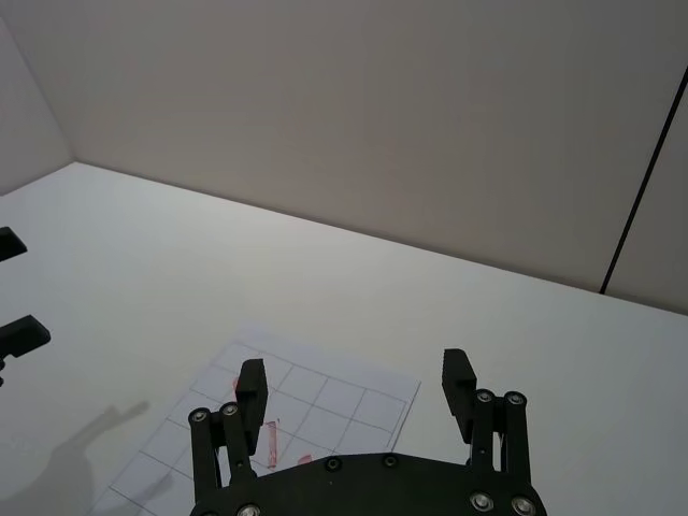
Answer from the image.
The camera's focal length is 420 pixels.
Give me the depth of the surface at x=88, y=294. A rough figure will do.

53 cm

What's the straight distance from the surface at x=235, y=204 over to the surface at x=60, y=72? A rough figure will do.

38 cm

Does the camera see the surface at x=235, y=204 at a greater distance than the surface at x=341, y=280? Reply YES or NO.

YES

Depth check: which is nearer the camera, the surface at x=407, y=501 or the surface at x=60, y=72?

the surface at x=407, y=501

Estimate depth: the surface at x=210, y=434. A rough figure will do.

14 cm

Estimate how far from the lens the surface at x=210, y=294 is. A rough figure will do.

51 cm

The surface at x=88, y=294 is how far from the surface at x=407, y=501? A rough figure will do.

54 cm

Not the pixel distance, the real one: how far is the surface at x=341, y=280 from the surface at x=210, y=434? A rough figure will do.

37 cm

